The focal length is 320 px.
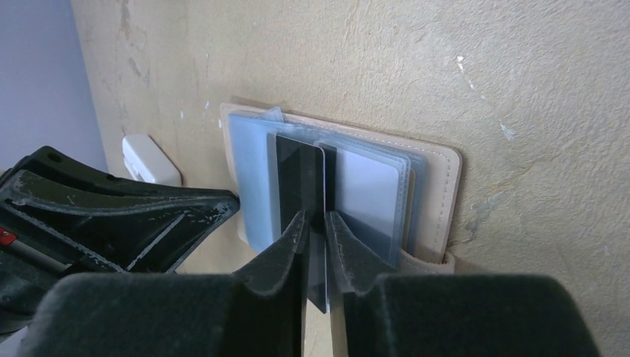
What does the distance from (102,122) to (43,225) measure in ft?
1.515

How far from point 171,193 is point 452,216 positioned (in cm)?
17.4

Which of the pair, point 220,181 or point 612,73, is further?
point 220,181

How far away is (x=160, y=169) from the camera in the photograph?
31.6 centimetres

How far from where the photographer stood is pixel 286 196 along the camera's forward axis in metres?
0.171

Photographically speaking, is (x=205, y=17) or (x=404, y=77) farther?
(x=205, y=17)

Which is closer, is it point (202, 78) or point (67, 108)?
point (202, 78)

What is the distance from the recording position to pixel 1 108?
51.9 cm

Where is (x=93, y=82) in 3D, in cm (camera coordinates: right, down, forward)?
(-38.0, -17.0, 53.2)

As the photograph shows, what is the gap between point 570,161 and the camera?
3.50 inches

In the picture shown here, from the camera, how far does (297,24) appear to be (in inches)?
6.05

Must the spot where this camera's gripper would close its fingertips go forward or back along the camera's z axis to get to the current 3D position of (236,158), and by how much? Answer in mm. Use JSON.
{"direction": "forward", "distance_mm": 58}

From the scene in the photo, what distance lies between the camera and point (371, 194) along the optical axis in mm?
130

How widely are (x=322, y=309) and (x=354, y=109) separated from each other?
10.4 centimetres

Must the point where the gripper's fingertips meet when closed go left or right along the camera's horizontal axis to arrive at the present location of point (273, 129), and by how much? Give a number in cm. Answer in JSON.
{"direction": "left", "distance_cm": 2.3}

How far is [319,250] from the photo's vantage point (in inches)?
6.10

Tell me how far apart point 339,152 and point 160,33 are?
0.770 ft

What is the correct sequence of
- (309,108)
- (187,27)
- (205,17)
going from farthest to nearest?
(187,27), (205,17), (309,108)

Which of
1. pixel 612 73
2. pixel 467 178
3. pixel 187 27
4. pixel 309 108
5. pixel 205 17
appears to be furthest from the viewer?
pixel 187 27

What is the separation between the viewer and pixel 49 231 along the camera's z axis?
17.2 cm

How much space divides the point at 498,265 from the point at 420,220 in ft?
0.101

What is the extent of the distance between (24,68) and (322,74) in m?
0.626

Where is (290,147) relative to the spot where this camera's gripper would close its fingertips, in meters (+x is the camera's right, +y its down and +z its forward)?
(-0.013, -0.033, 0.006)

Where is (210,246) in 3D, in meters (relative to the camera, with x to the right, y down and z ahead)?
(-0.107, 0.061, 0.313)

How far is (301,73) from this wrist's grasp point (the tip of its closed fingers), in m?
0.071

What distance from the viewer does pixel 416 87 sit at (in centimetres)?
11.7

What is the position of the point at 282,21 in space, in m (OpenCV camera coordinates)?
(-0.019, -0.081, 0.161)
